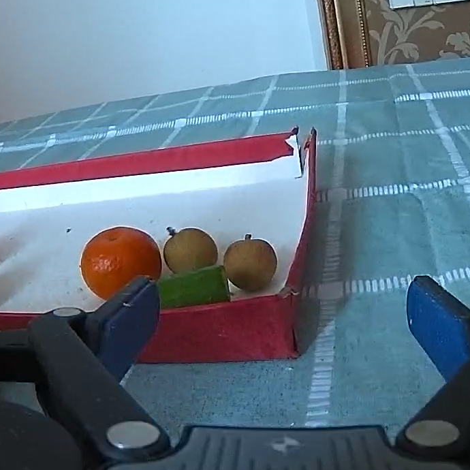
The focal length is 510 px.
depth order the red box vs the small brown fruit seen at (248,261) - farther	the red box
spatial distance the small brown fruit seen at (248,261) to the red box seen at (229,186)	13 cm
